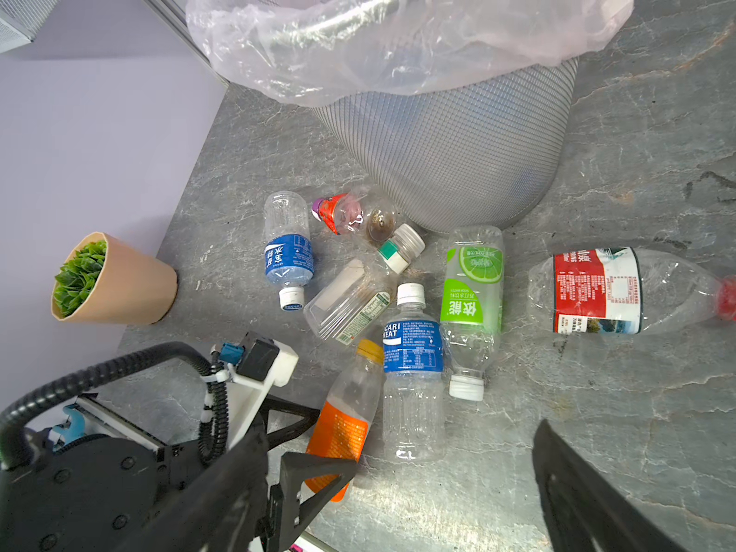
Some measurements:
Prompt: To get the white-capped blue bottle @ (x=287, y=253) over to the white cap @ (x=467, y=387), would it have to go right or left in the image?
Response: right

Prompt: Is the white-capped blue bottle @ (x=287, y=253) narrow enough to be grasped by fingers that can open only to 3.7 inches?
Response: Yep.

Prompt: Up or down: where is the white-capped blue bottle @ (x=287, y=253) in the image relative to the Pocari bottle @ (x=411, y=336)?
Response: up

